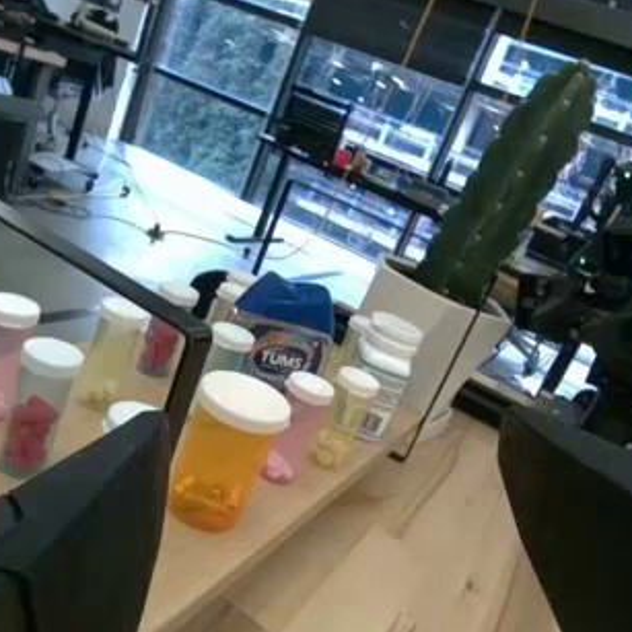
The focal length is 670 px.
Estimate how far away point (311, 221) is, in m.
4.608
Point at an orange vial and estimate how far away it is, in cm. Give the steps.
Position in the image: (241, 410)
Opposite edges: (202, 529), (252, 379)
Size in pixels = sqrt((252 - 202)^2 + (529 - 379)^2) = 158 px
Real size: about 7.6 cm
Depth = focal length * real size / size in pixels = 670 * 7.6 / 158 = 32.2 cm
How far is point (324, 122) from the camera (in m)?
4.417
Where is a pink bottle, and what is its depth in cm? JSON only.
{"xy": [9, 313], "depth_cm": 31.8}
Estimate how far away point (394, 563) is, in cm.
43.3
